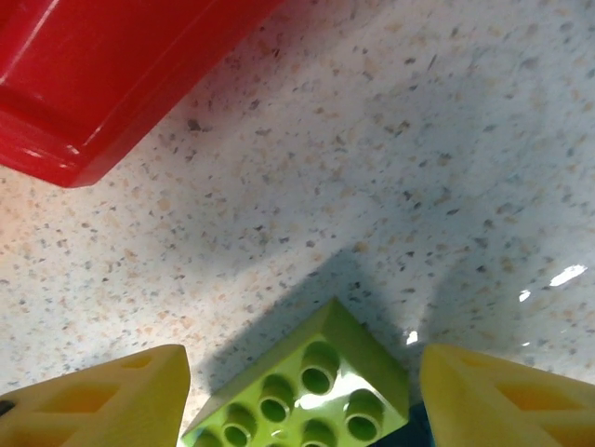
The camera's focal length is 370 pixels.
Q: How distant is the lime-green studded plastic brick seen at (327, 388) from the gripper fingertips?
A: 9mm.
